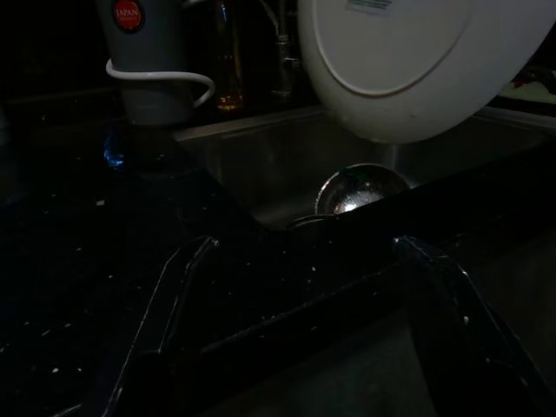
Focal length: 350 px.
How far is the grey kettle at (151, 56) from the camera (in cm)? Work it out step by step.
Real size ≈ 12.1 cm
Opposite edges: (108, 73), (184, 44)
Size in the image = √((184 − 108)² + (73 − 44)²) = 81 px
Depth = focal length × real size ÷ size in the image = 350 × 12.1 ÷ 81 = 52.3 cm
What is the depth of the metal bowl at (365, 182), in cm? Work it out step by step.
Real size ≈ 14.7 cm
Opposite edges: (315, 200), (395, 172)
Size in the image = √((395 − 315)² + (200 − 172)²) = 85 px
Depth = focal length × real size ÷ size in the image = 350 × 14.7 ÷ 85 = 60.5 cm
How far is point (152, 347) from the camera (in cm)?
6.5
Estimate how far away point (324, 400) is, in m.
0.29
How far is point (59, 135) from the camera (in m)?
0.53
